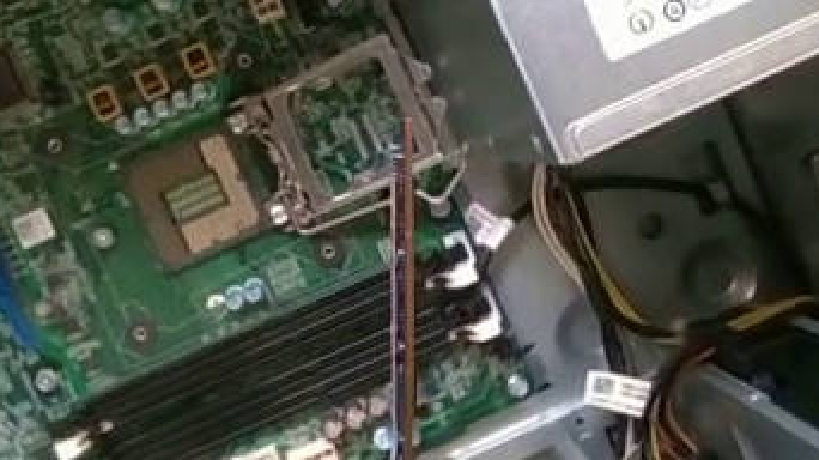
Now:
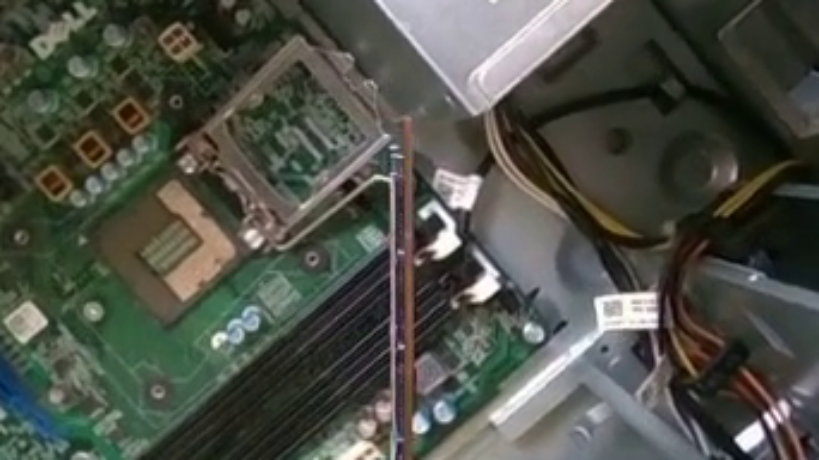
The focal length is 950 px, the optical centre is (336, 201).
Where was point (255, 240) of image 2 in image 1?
[279, 216]
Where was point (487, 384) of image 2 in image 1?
[457, 421]
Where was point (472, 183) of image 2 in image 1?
[503, 225]
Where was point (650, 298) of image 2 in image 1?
[642, 386]
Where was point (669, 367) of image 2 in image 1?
[638, 457]
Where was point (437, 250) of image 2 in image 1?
[452, 279]
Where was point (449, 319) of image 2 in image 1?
[441, 349]
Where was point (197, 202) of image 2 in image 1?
[235, 163]
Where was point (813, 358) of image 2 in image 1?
out of view
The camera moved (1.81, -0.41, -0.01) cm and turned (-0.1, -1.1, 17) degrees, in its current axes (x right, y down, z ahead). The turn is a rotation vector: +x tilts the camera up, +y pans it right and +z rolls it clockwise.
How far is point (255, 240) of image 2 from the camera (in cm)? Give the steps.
Match in image 1: (279, 216)
Lens distortion: small
With the camera's turn undone = (279, 216) rotated by (0.1, 1.1, -17) degrees = (304, 228)
Disparity in x = 304 - 255 = 49 px
Pixels from centre = 304 - 336 = -32 px
Depth = (focal length * move right - pixels from centre * move ahead) / disparity = (950 * 1.81 - (-32) * (-0.01)) / 49 = (1719.5 - 0.32) / 49 = 1719.18 / 49 = 35.1 cm
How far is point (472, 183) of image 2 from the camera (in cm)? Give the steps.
Match in image 1: (503, 225)
Lens distortion: small
With the camera's turn undone = (503, 225) rotated by (0.1, 1.1, -17) degrees = (521, 171)
Disparity in x = 521 - 472 = 49 px
Pixels from centre = 521 - 336 = 185 px
Depth = (focal length * move right - pixels from centre * move ahead) / disparity = (950 * 1.81 - 185 * (-0.01)) / 49 = (1719.5 - (-1.85)) / 49 = 1721.35 / 49 = 35.1 cm
